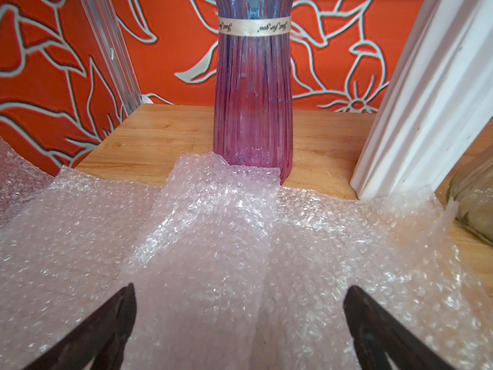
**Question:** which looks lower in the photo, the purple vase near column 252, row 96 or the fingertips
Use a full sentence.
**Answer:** In the photo, the fingertips appear lower than the purple vase near column 252, row 96.

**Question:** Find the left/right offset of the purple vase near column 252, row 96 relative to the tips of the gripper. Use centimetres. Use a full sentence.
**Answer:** The side offset from the fingertips to the purple vase near column 252, row 96 works out to 1.1 centimetres to the right.

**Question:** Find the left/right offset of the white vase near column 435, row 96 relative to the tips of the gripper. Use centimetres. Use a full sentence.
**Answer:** The side offset from the fingertips to the white vase near column 435, row 96 works out to 15.1 centimetres to the right.

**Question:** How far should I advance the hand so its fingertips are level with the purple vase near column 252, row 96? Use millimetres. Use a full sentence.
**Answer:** In the gripper's forward direction, the gap from the tips to the purple vase near column 252, row 96 measures 142 millimetres.

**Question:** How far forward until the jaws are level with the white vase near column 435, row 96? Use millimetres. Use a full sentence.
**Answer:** The fingertips would draw even with the white vase near column 435, row 96 after a forward move of 109 millimetres.

